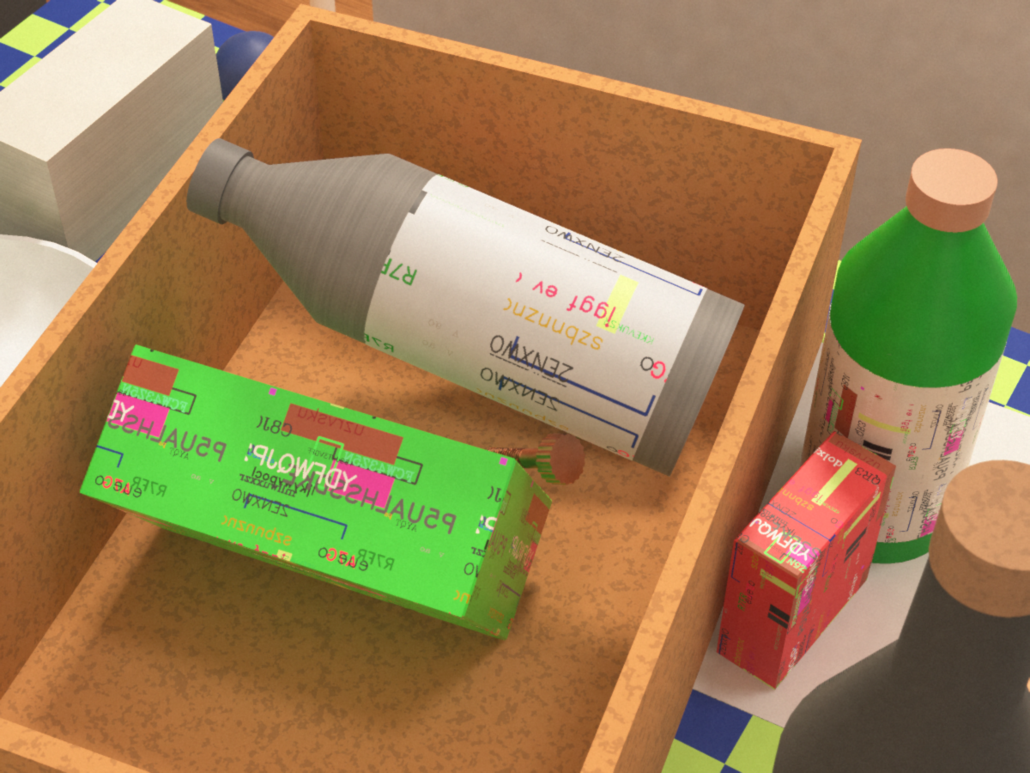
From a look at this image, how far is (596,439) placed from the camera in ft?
2.121

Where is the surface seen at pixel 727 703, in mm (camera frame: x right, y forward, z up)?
(84, 696, -125)

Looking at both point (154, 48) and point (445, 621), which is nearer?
point (445, 621)

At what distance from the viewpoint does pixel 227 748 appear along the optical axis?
0.679 meters

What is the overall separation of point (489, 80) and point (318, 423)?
0.665 ft

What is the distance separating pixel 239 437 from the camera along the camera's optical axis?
0.661 metres

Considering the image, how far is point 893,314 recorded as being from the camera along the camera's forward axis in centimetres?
64.6

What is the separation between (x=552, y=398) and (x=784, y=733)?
0.196 metres

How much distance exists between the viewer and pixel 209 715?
0.688 meters

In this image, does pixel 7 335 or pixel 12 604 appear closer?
pixel 12 604

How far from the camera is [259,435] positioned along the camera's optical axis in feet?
2.166

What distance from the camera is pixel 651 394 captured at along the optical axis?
624 mm

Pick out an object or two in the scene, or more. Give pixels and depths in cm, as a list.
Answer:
- bottle (481, 294): 62.9 cm
- bolt (551, 458): 65.4 cm

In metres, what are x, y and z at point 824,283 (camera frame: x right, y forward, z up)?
(0.133, 0.759, 0.044)

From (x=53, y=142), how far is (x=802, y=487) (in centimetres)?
37.9

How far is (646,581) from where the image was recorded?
73.2 centimetres

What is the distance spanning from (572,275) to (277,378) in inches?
8.69

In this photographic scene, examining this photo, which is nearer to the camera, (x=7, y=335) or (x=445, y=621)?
(x=445, y=621)
